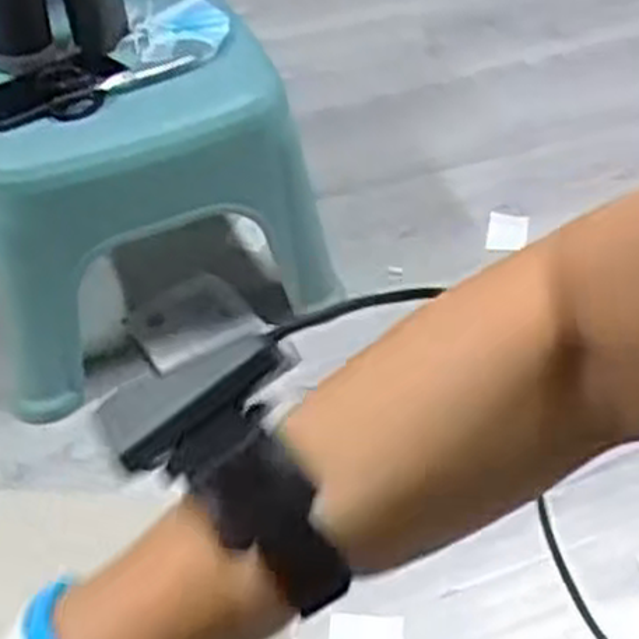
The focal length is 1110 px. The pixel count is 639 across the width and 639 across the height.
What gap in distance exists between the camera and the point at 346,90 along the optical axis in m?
1.72

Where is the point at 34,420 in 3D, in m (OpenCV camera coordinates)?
(-0.318, 0.110, 1.287)

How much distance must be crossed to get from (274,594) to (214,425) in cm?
6.5

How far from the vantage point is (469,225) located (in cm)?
148.0

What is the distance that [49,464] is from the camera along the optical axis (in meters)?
1.27

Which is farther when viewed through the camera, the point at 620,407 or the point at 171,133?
the point at 171,133

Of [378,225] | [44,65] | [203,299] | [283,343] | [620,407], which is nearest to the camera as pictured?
[620,407]

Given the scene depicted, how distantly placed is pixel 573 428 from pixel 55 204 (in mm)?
861

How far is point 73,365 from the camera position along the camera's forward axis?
1275 millimetres

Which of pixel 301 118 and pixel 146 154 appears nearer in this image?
pixel 146 154

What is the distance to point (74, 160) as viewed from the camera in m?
1.13

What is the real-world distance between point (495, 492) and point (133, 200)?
851 millimetres

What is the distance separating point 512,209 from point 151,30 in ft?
1.80

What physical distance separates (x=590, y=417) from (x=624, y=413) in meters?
0.01

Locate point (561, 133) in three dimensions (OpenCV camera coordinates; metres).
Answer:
(0.361, -0.277, 1.615)

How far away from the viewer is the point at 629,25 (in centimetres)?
189.8

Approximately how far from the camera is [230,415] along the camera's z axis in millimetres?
403

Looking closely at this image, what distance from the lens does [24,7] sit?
3.913 ft

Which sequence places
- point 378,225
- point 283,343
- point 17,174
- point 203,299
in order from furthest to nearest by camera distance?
point 378,225
point 203,299
point 17,174
point 283,343

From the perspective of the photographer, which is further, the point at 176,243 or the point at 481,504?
the point at 176,243

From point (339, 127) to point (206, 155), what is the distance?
1.998 feet

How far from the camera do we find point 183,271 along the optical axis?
1.48 metres

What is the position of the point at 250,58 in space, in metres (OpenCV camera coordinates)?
(-0.078, -0.295, 1.240)
